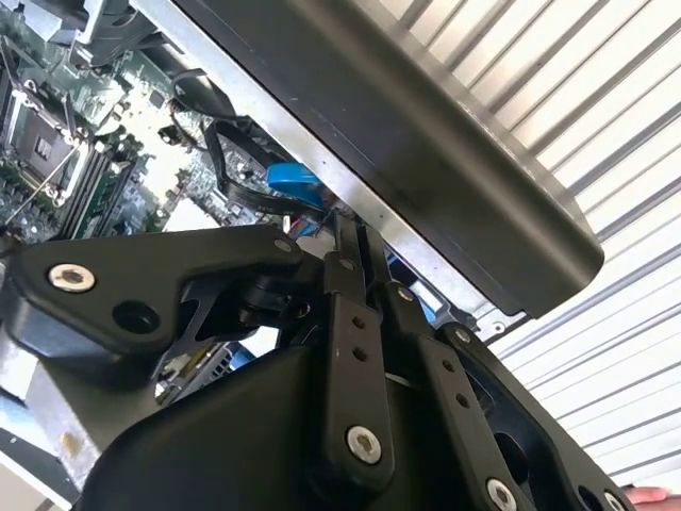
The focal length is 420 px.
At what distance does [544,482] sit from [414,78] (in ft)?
0.387

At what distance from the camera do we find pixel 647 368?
0.323 meters

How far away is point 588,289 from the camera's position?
0.316m

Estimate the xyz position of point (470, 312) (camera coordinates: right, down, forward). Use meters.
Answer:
(0.051, 0.023, 0.162)

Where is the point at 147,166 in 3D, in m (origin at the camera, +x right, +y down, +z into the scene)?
(-0.168, -0.076, 0.368)

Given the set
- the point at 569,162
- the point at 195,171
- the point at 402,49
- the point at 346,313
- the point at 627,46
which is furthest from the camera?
the point at 195,171

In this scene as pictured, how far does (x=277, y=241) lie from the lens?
0.114 m

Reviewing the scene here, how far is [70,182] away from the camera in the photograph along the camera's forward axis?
40.1cm

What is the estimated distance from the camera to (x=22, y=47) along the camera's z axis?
0.351m

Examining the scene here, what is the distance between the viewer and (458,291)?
0.160 metres

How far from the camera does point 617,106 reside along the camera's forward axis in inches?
10.22

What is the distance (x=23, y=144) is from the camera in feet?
1.304

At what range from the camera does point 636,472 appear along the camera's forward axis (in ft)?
1.221

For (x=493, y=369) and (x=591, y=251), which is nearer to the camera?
(x=493, y=369)

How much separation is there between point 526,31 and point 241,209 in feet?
0.795

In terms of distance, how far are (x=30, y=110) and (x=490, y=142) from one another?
41.4cm

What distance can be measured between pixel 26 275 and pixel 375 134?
0.354ft

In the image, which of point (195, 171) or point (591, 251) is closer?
point (591, 251)

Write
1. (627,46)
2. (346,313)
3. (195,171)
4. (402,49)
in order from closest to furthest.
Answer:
(346,313) → (402,49) → (627,46) → (195,171)

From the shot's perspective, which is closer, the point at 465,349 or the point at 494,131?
the point at 465,349

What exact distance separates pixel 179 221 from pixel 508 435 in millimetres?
338

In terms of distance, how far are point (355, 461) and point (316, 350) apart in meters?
0.029

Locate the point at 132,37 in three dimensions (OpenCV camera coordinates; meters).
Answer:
(-0.096, -0.101, 0.195)
